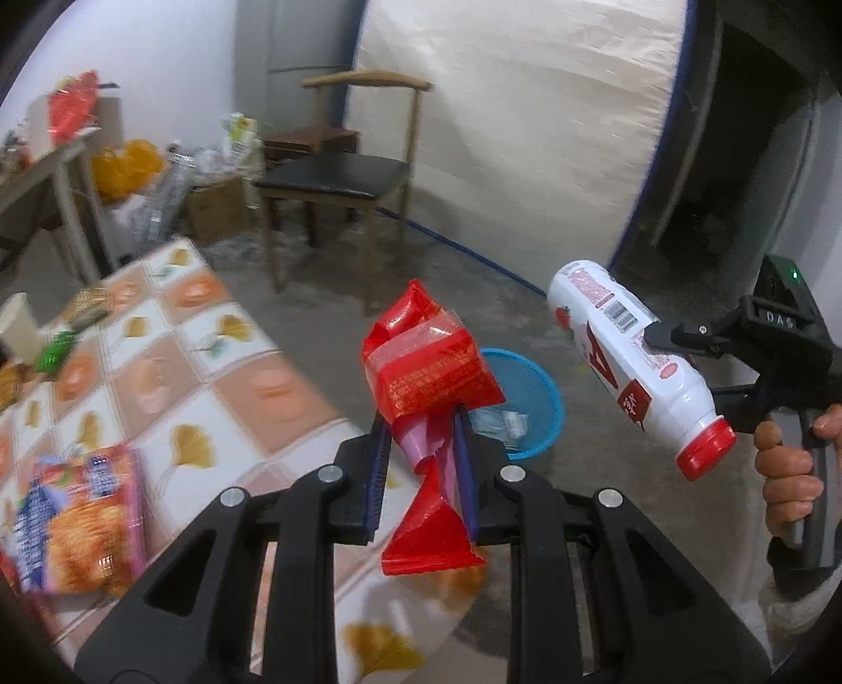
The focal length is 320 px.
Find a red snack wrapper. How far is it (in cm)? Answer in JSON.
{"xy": [422, 362], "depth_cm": 11.0}
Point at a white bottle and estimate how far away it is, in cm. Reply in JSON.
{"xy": [659, 390], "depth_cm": 14.7}
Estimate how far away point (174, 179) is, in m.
0.913
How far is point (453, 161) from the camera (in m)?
1.177
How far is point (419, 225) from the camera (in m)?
1.454
